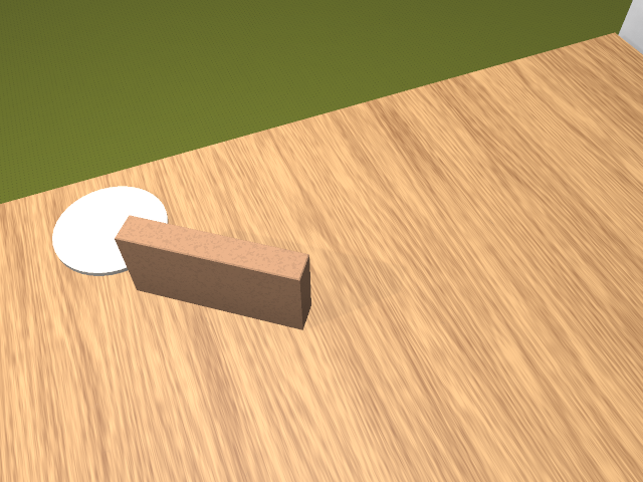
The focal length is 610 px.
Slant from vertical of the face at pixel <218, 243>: 90 deg
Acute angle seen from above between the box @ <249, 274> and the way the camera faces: 74 deg
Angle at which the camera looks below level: 51 deg
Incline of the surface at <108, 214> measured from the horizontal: 0 deg
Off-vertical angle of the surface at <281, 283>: 0 deg
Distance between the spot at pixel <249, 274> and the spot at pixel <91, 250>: 6.1 in
